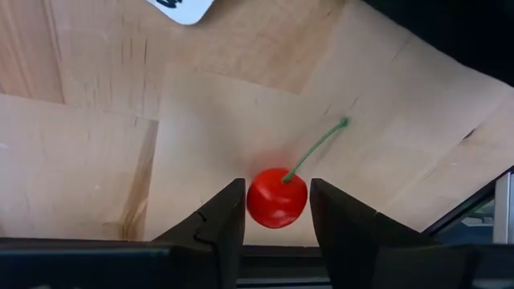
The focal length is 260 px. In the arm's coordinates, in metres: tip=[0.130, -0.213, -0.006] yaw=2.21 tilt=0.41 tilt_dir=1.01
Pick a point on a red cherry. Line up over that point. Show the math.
Red cherry: at (277, 197)
Going straight down, the gripper lands at: (282, 191)
Gap right in the picture ≈ -0.005 m
Gap up in the picture ≈ 0.007 m (measured parallel to the ground, though from here the point appears below the landing spot)
Picture right, in the arm's axes = (cos(yaw), sin(yaw)) = (cos(2.21), sin(2.21)) = (-0.597, 0.803)
Picture up, in the arm's axes = (-sin(yaw), cos(yaw)) = (-0.803, -0.597)
Move = gap right × picture right + gap up × picture up = -0.005 × (-0.597, 0.803) + 0.007 × (-0.803, -0.597) = (-0.003, -0.008) m
Goal = tip + move = (0.130, -0.213) + (-0.003, -0.008) = (0.127, -0.221) m
Length of the move = √((-0.003)² + (-0.008)²) = 0.009 m
Lined up before the move (within 0.02 m)? 0.009 < 0.02, so yes
